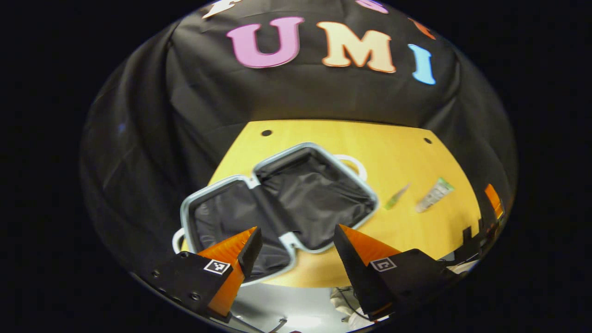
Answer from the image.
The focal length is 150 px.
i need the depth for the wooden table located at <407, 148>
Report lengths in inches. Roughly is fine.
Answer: 21
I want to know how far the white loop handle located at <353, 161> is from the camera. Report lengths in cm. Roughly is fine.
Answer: 44
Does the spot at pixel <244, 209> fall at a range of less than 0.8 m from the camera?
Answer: yes
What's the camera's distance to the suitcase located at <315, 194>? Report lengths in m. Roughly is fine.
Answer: 0.41
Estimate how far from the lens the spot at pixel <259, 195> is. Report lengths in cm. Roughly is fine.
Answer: 36
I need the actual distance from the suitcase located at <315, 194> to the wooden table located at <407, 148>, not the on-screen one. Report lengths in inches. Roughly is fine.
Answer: 20
